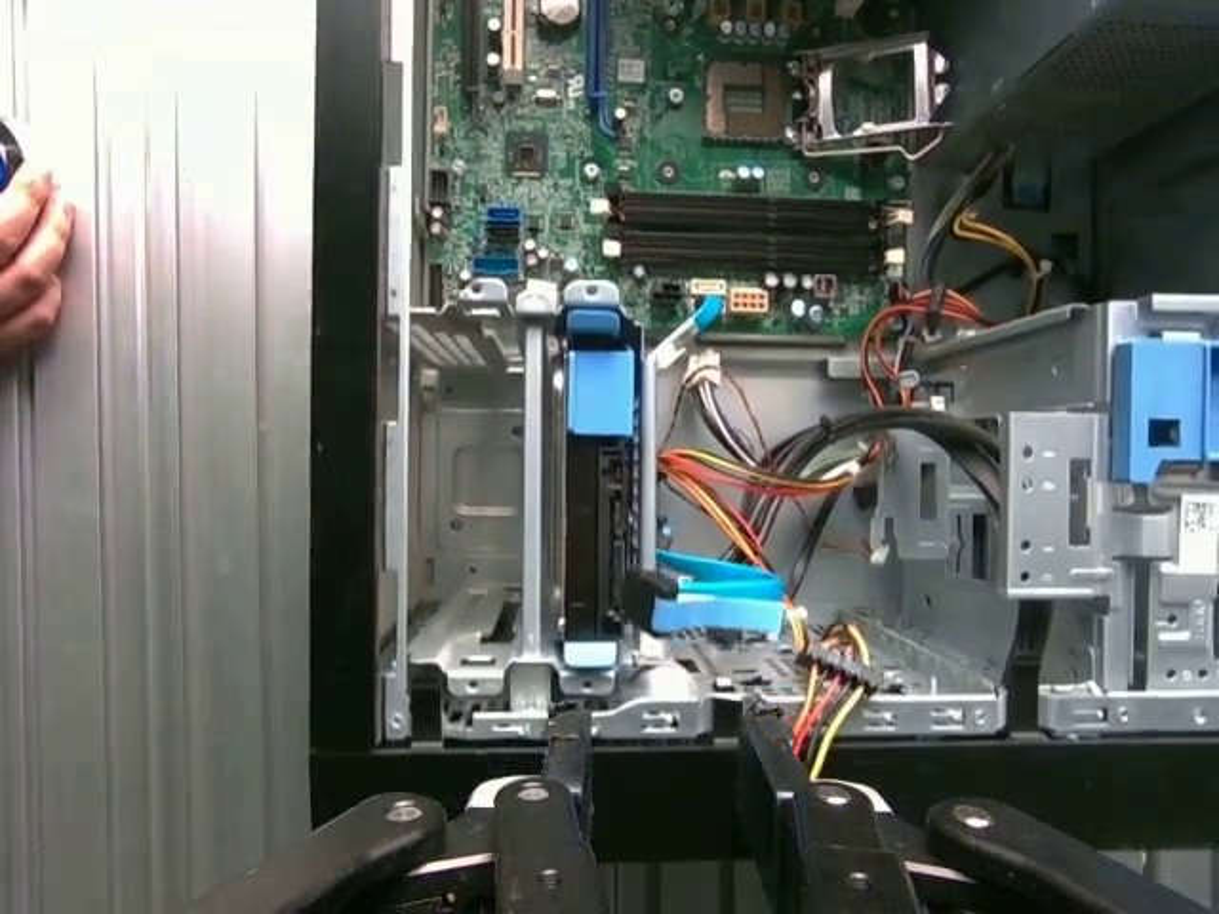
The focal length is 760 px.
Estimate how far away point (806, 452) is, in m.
0.345
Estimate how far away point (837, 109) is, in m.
0.384
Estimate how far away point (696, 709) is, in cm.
23.1
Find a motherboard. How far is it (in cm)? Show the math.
Position in the image: (682, 151)
Opposite edges: (429, 168), (909, 168)
Size in the image = 909 − 429 = 480 px
True size ≈ 24.5 cm
Depth = focal length × true size ÷ size in the image = 760 × 24.5 ÷ 480 = 38.8 cm
